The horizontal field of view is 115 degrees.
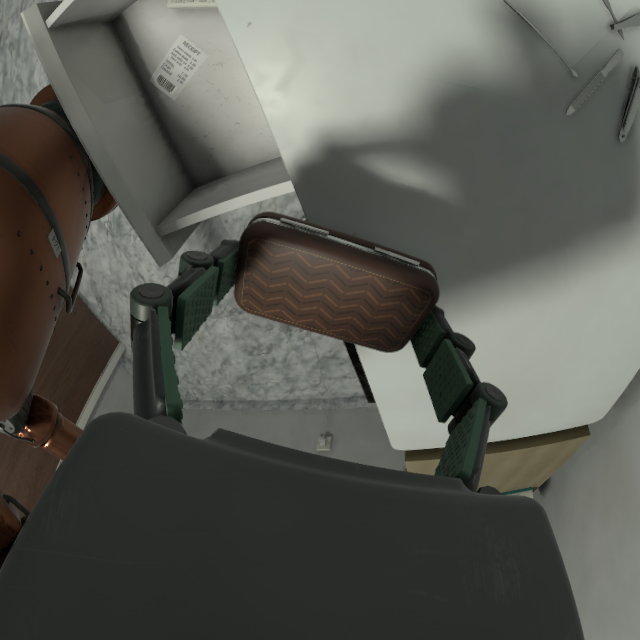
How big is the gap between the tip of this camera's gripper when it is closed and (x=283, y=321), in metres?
0.032

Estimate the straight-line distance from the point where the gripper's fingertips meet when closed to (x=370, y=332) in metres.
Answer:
0.031

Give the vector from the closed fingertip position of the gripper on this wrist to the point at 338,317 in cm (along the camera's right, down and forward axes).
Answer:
(0.4, 0.9, 0.5)

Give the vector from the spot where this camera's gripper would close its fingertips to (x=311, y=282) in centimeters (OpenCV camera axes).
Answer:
(-1.0, -0.8, -1.0)

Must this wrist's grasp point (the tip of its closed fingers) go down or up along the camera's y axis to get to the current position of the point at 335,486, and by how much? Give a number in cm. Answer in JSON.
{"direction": "down", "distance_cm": 3.6}

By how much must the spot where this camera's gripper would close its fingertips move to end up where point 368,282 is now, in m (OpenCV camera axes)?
(0.018, -0.008, -0.016)

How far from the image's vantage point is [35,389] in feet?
4.052

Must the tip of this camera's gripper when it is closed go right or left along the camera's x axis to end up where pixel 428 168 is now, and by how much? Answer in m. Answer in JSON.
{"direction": "right", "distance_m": 0.064}

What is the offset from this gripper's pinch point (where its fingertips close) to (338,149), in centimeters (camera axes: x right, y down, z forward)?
(0.6, -9.7, 1.1)

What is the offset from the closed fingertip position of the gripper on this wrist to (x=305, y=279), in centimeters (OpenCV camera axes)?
(-1.3, -1.0, -1.1)

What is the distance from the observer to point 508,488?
0.638 metres

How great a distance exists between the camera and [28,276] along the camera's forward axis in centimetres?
28.0

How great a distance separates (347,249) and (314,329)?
56 millimetres

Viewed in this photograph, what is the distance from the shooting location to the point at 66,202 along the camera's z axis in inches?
14.10

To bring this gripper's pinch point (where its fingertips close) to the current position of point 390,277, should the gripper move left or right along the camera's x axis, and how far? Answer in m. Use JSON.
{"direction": "right", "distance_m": 0.028}

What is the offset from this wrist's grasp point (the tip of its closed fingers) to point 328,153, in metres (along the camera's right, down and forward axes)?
(0.000, -0.095, 0.014)

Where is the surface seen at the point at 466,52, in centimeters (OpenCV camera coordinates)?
(8.3, -15.1, 12.1)

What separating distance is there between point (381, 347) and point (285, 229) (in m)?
0.090

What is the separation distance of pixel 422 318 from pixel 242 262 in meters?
0.099

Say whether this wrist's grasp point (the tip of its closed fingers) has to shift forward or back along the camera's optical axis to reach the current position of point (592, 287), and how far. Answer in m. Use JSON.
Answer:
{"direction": "forward", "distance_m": 0.047}
